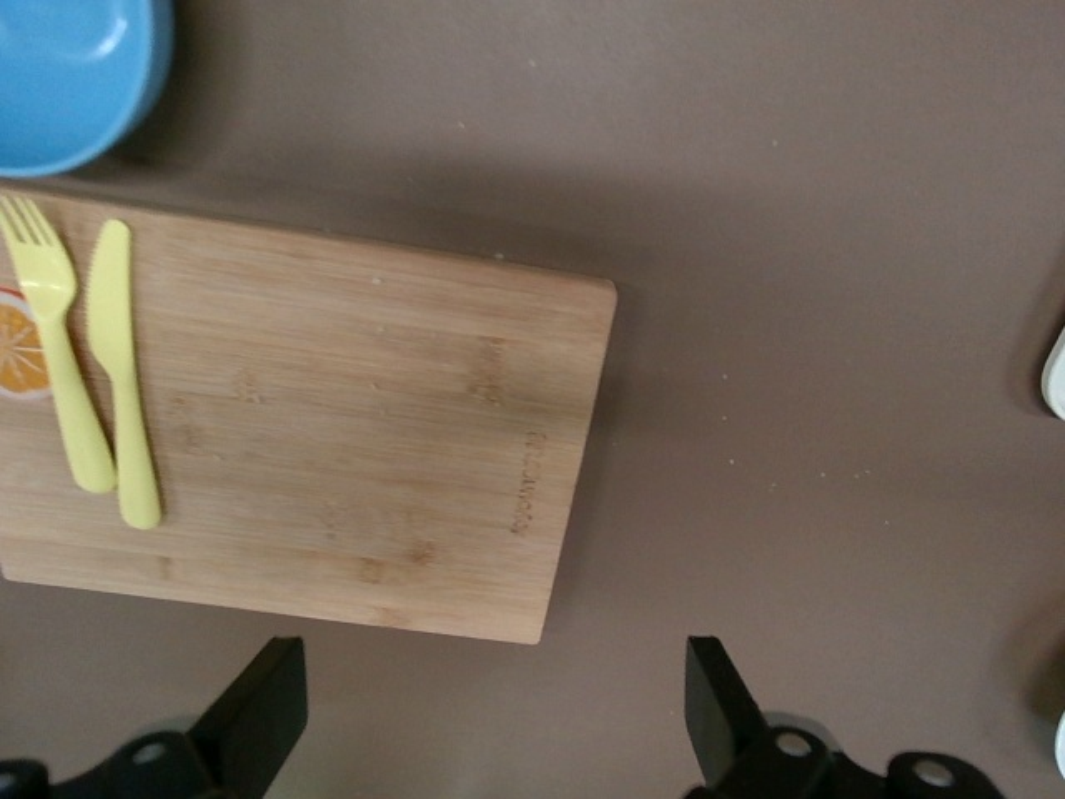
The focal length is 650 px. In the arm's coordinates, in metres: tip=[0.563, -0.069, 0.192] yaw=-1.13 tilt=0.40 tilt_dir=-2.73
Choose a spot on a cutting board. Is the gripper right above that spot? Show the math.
Cutting board: pixel (368, 411)
Where the gripper would land: (519, 361)
Error right in the picture ≈ -0.079 m
Error up in the picture ≈ -0.028 m
Picture right, in the arm's axes = (cos(yaw), sin(yaw)) = (cos(-1.13), sin(-1.13)) = (0.427, -0.904)
Picture up, in the arm's axes = (-sin(yaw), cos(yaw)) = (0.904, 0.427)
Move = error right · picture right + error up · picture up = -0.079 · (0.427, -0.904) + (-0.028) · (0.904, 0.427) = (-0.059, 0.059) m
New position = tip + move = (0.563, -0.069) + (-0.059, 0.059) = (0.504, -0.010) m
Length of the move = √((-0.059)² + 0.059²) = 0.083 m
Lined up (within 0.02 m)? 0.083 ≥ 0.02, so no
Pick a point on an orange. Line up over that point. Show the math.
Orange: pixel (24, 373)
Where the gripper would land: (519, 361)
Error right in the picture ≈ -0.250 m
Error up in the picture ≈ 0.000 m
Picture right, in the arm's axes = (cos(yaw), sin(yaw)) = (cos(-1.13), sin(-1.13)) = (0.427, -0.904)
Picture up, in the arm's axes = (-sin(yaw), cos(yaw)) = (0.904, 0.427)
Move = error right · picture right + error up · picture up = -0.250 · (0.427, -0.904) + 0.000 · (0.904, 0.427) = (-0.107, 0.226) m
New position = tip + move = (0.563, -0.069) + (-0.107, 0.226) = (0.456, 0.157) m
Length of the move = √((-0.107)² + 0.226²) = 0.250 m
Lined up to begin with (within 0.02 m)? 0.250 ≥ 0.02, so no
